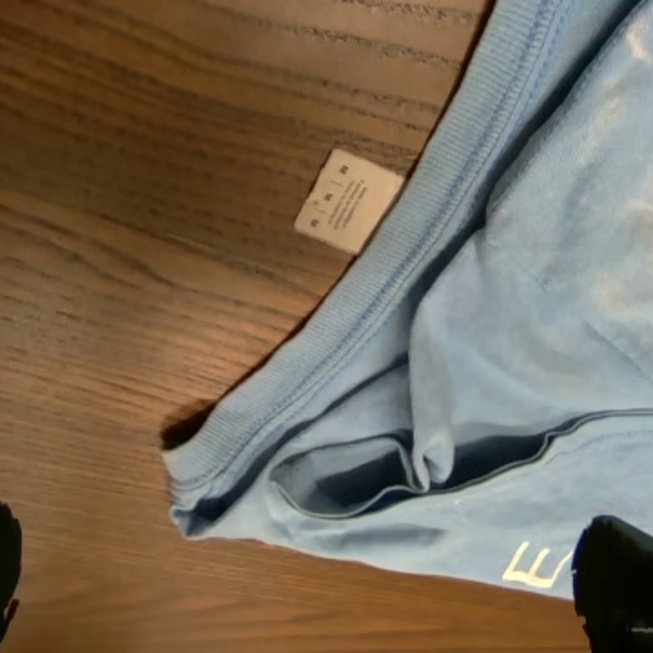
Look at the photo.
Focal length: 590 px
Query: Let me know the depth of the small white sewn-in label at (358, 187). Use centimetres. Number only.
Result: 16.7
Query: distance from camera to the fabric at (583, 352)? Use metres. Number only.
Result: 0.198
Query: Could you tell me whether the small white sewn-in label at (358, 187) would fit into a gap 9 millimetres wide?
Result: No
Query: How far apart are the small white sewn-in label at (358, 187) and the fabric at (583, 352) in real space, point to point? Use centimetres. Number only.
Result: 9.7
